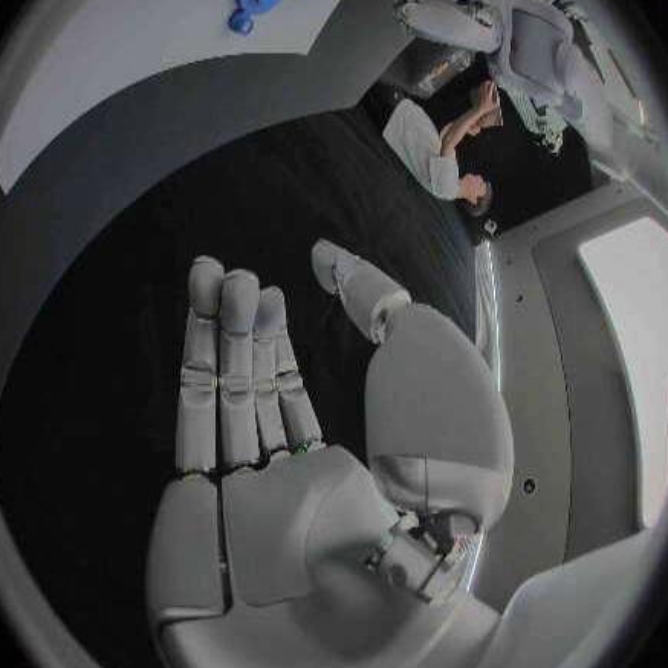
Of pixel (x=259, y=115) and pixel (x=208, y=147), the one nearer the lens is pixel (x=208, y=147).
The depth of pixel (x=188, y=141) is 19.1 centimeters.
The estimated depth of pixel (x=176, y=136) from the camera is 16.6 centimeters.
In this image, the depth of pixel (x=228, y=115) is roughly 21.6 centimeters.
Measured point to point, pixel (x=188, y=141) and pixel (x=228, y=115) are 7.0 centimeters apart.
